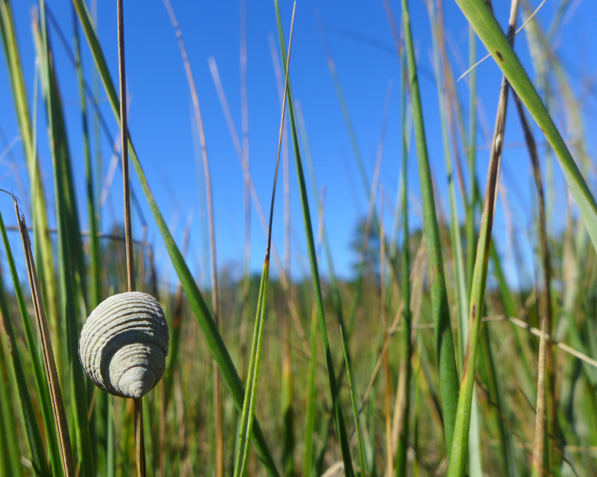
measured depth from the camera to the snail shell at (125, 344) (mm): 88
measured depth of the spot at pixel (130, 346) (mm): 88
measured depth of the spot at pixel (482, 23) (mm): 83
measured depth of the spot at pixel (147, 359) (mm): 87
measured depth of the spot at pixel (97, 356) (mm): 88
